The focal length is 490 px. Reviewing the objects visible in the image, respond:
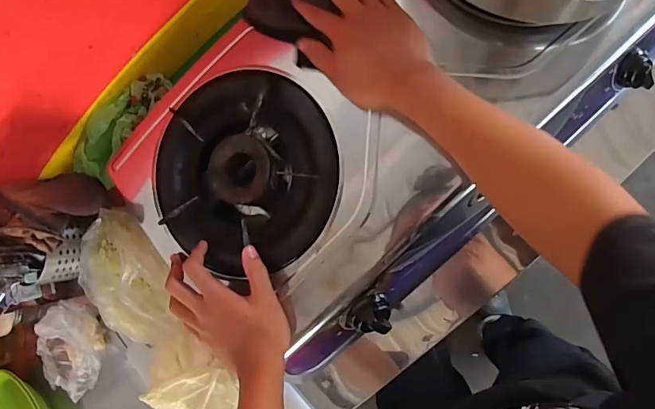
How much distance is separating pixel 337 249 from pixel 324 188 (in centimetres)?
6.5

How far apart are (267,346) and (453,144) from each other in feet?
0.889

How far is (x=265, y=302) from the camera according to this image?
1.627ft

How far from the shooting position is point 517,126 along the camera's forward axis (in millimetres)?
374

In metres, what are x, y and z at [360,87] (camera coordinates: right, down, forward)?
(0.030, -0.113, 0.461)

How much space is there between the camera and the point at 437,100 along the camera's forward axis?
0.412 meters

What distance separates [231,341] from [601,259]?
1.203 feet

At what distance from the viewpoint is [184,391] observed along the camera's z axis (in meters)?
0.539

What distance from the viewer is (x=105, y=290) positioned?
0.597 m

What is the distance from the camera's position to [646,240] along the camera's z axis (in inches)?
11.10

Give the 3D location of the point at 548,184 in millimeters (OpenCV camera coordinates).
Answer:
(172, -16, 353)

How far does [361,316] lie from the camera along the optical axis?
53.6cm

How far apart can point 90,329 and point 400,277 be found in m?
0.497

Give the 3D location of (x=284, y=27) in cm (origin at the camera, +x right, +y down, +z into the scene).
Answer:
(-5.4, -19.0, 50.7)

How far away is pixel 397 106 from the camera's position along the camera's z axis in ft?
1.445

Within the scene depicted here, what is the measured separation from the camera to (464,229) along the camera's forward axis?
0.520 meters

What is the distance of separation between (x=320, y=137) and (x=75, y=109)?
0.353 metres
